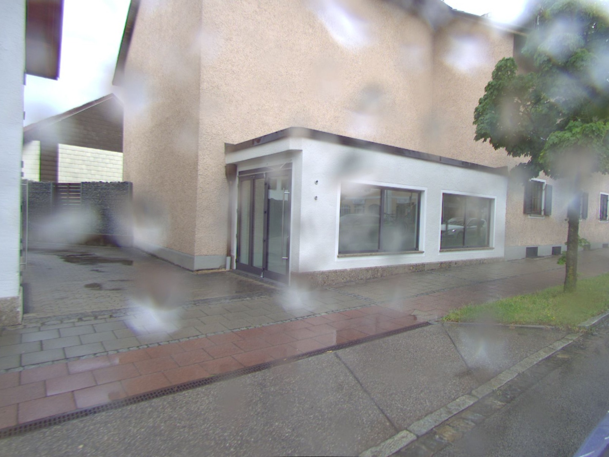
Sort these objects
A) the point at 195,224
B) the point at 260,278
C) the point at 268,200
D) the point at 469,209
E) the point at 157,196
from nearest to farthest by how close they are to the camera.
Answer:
1. the point at 260,278
2. the point at 195,224
3. the point at 268,200
4. the point at 469,209
5. the point at 157,196

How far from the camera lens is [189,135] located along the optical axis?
10.1m

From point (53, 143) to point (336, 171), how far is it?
30966 mm

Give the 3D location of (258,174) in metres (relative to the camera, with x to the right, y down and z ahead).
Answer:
(-1.08, -1.21, 8.91)

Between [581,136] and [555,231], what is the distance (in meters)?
10.4

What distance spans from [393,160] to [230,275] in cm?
470

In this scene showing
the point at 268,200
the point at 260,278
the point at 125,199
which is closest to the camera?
the point at 260,278

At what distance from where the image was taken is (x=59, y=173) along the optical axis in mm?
30963

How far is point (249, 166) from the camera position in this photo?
368 inches

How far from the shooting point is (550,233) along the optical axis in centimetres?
1439

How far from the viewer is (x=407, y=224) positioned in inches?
544

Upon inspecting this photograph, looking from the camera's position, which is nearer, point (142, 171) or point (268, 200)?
point (268, 200)

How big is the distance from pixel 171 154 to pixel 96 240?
22.2 feet

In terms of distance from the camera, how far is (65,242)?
1624 centimetres

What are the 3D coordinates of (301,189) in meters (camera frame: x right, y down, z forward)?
(-0.05, -0.73, 7.45)

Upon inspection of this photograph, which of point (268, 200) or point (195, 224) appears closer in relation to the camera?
point (195, 224)

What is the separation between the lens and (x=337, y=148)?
7886 mm

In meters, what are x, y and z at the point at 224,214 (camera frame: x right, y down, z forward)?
(-2.11, -0.36, 10.04)

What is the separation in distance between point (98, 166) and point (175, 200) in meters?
26.4

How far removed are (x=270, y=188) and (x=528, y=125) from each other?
6347 millimetres

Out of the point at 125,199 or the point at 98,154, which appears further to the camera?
the point at 98,154

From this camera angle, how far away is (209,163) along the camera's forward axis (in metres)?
9.71

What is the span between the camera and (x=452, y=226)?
45.0ft
